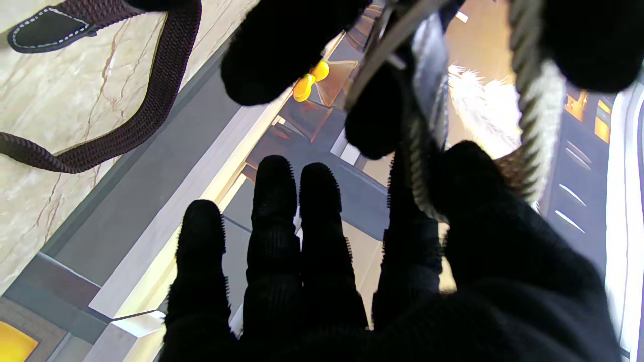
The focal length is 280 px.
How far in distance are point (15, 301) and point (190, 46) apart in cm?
35.6

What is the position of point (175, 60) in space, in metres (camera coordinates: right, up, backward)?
(-0.164, 0.136, -0.306)

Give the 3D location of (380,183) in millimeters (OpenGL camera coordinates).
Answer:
(98, -5, -460)

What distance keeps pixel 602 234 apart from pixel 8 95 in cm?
90.5

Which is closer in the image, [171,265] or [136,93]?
[136,93]

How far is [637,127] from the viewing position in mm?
707

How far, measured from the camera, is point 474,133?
1.813 ft

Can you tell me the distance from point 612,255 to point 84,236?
3.063ft

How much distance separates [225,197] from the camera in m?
0.391

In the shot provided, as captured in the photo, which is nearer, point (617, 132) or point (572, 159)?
point (572, 159)

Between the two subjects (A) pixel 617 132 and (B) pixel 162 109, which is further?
(A) pixel 617 132

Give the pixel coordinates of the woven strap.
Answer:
(528, 130)

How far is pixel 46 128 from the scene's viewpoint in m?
0.217

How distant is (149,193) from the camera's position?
0.368m

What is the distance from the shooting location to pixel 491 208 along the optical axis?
2.62 inches

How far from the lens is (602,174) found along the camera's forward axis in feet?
2.042

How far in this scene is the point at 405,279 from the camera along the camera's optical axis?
105 millimetres

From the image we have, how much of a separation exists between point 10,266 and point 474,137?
0.714m
